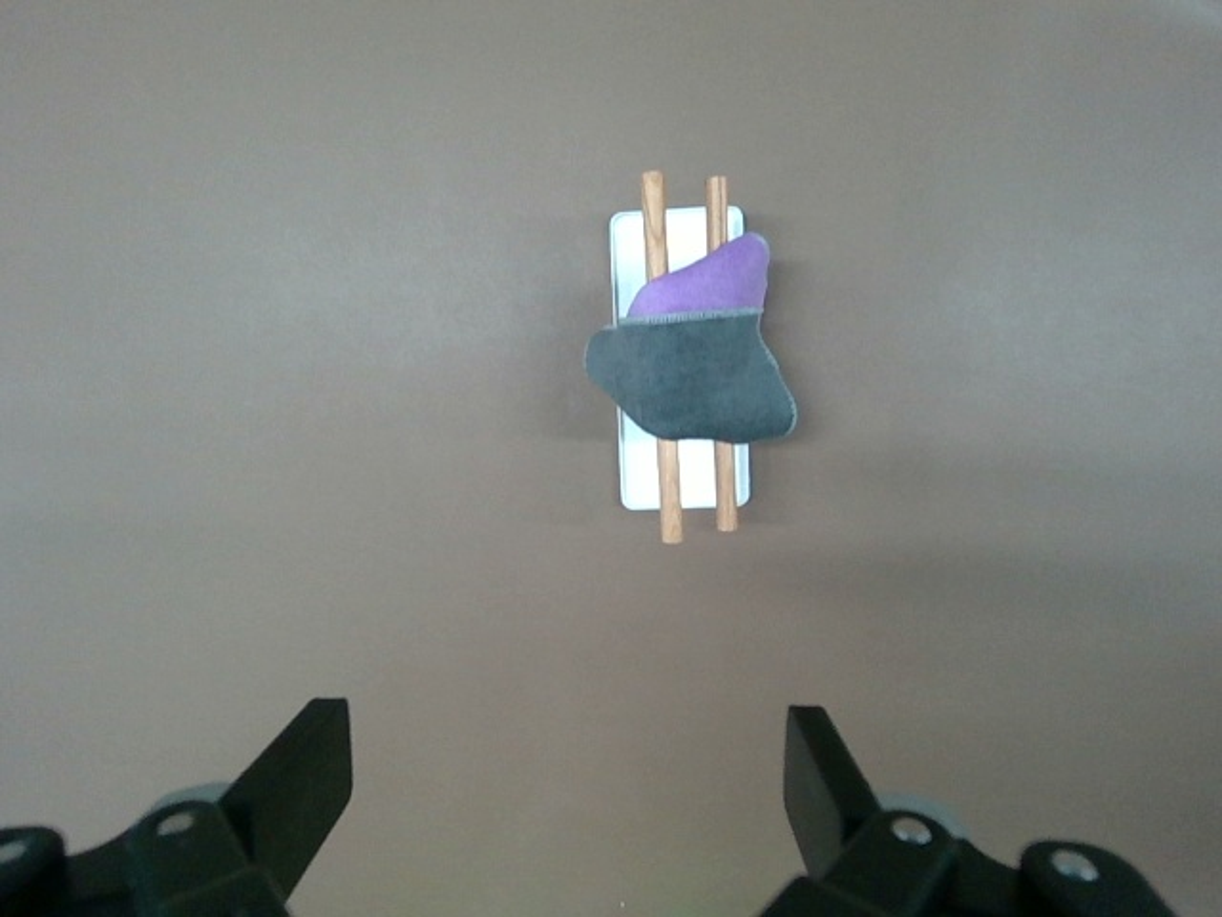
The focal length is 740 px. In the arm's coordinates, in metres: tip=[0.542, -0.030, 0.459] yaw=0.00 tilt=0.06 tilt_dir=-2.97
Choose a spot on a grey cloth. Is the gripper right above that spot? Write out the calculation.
Grey cloth: pixel (694, 373)
Spot straight below the gripper: (636, 487)
Offset right in the picture ~ 0.043 m
Offset up in the picture ~ 0.091 m
Picture right, in the arm's axes = (cos(yaw), sin(yaw)) = (cos(0.00), sin(0.00)) = (1.000, 0.000)
Picture up, in the arm's axes = (-sin(yaw), cos(yaw)) = (0.000, 1.000)
Move = offset right * picture right + offset up * picture up = 0.043 * (1.000, 0.000) + 0.091 * (0.000, 1.000) = (0.043, 0.091) m
New position = tip + move = (0.542, -0.030) + (0.043, 0.091) = (0.585, 0.061) m
Distance to move = sqrt(0.043**2 + 0.091**2) = 0.101 m
Lined up (within 0.02 m)? 0.101 >= 0.02, so no
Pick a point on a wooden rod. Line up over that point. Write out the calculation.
Wooden rod: pixel (652, 182)
Spot straight below the gripper: (636, 487)
Offset right in the picture ~ 0.017 m
Offset up in the picture ~ 0.211 m
Picture right, in the arm's axes = (cos(yaw), sin(yaw)) = (cos(0.00), sin(0.00)) = (1.000, 0.000)
Picture up, in the arm's axes = (-sin(yaw), cos(yaw)) = (0.000, 1.000)
Move = offset right * picture right + offset up * picture up = 0.017 * (1.000, 0.000) + 0.211 * (0.000, 1.000) = (0.017, 0.211) m
New position = tip + move = (0.542, -0.030) + (0.017, 0.211) = (0.559, 0.181) m
Distance to move = sqrt(0.017**2 + 0.211**2) = 0.212 m
Lined up already (within 0.02 m)? 0.212 >= 0.02, so no
